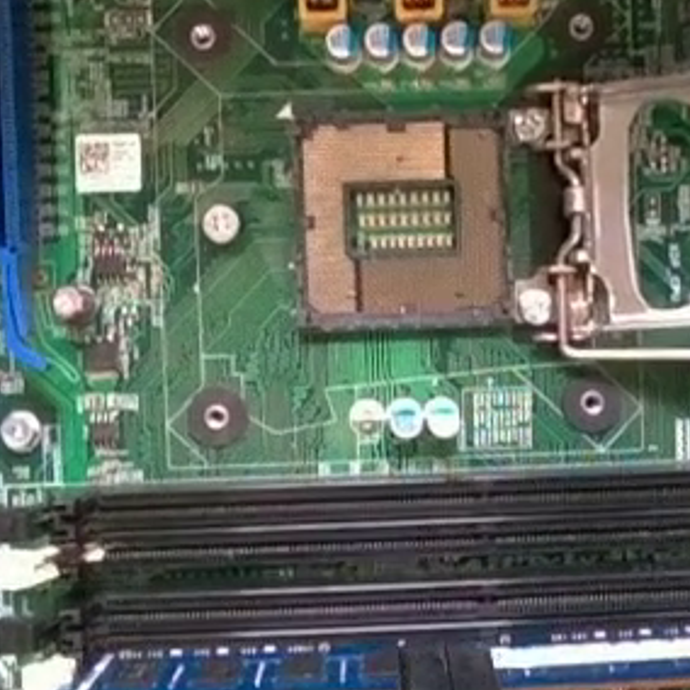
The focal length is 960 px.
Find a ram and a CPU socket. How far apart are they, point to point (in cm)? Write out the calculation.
Ram: at (234, 671), depth ≈ 17.8 cm
CPU socket: at (382, 222), depth ≈ 19.0 cm
Offset across the image ≈ 9.0 cm
Depth offset = 19.0 - 17.8 = 1.2 cm
Distance = √(offset across the image² + depth offset²) = √(9.0² + 1.2²) = 9.1 cm
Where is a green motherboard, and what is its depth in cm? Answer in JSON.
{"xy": [210, 370], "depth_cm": 19.0}
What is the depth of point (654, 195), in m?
0.191
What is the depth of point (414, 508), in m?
0.187
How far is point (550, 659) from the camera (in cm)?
17.6
